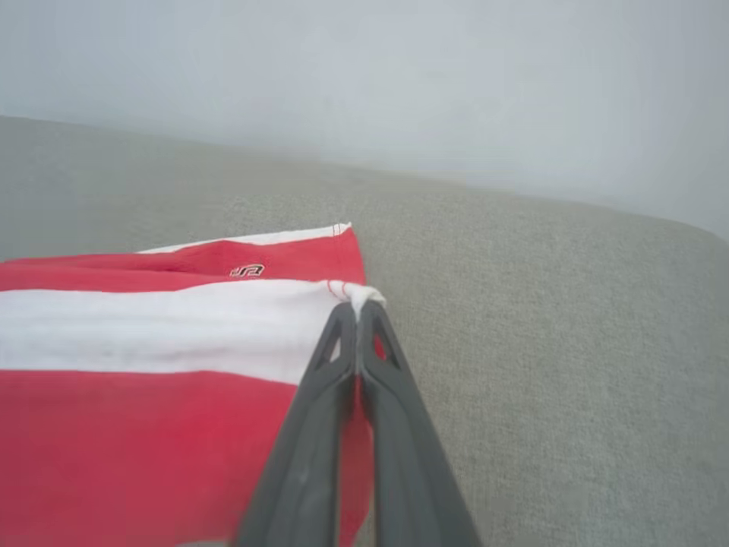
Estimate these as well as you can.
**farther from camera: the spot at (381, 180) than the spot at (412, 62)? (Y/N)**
N

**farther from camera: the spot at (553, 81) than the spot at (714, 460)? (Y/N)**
Y

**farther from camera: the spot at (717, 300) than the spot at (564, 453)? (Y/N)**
Y

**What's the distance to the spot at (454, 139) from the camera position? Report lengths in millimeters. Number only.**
509

